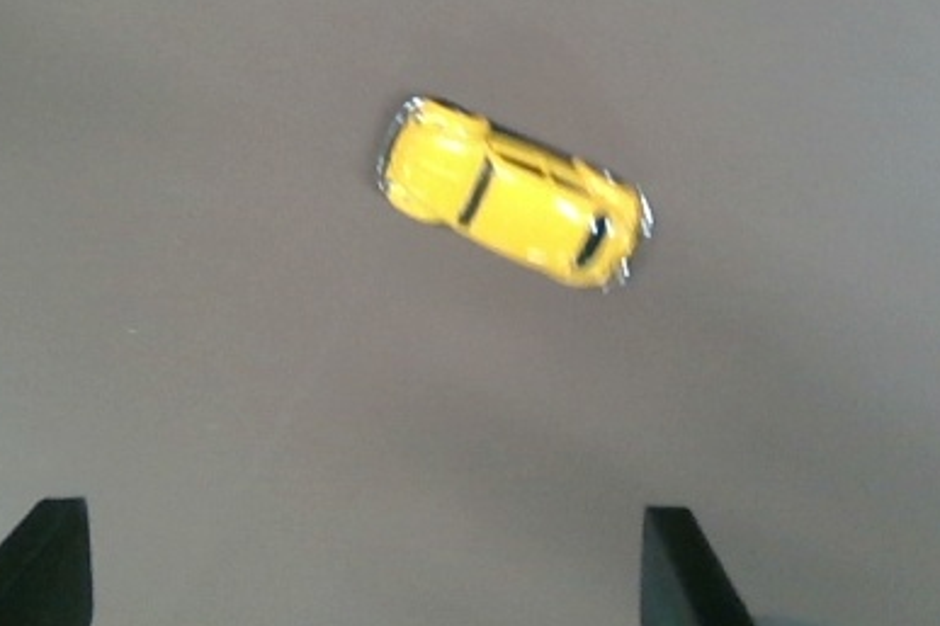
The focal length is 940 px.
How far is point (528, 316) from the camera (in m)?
0.414
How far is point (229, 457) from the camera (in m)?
0.444
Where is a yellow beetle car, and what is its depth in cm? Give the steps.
Position in the image: (530, 202)
Opposite edges: (388, 140), (634, 249)
Size in the image = √((634 - 388)² + (249 - 140)²) = 269 px
True size ≈ 10.8 cm
Distance from the camera = focal length × true size / size in the image = 940 × 10.8 / 269 = 37.7 cm
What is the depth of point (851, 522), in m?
0.421
